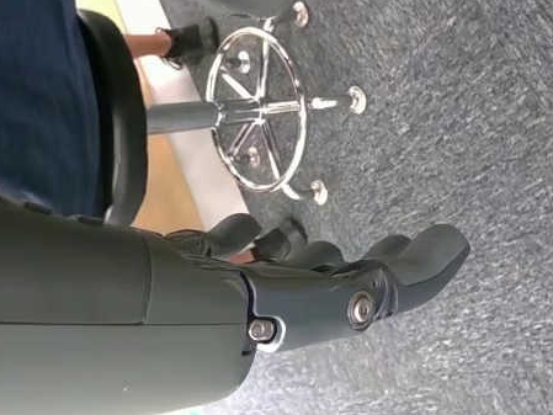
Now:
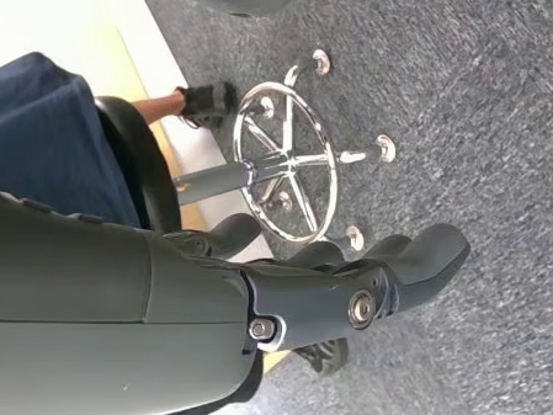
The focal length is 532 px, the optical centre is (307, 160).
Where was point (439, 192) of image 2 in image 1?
[403, 147]
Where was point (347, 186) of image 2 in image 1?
[317, 134]
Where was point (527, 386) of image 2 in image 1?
[468, 332]
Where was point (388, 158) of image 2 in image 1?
[358, 109]
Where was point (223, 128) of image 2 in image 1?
[200, 67]
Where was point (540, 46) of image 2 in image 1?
[511, 12]
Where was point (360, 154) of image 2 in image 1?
[331, 101]
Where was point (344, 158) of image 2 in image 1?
[315, 104]
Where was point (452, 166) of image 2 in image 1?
[418, 123]
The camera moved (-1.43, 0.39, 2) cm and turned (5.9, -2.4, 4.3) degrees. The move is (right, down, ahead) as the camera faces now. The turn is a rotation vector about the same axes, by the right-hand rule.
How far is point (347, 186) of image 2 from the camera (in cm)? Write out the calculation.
Same point in image 1: (317, 134)
Lens distortion: small
Corrected for the turn = (317, 134) rotated by (-5.9, 2.4, -4.3) degrees = (339, 187)
Disparity in x = 339 - 347 = -8 px, too small to triangulate
Depth: about 117.0 cm
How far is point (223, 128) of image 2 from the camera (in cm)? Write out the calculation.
Same point in image 1: (200, 67)
Lens distortion: small
Corrected for the turn = (200, 67) rotated by (-5.9, 2.4, -4.3) degrees = (220, 130)
Disparity in x = 220 - 223 = -3 px, too small to triangulate
Depth: about 153.8 cm
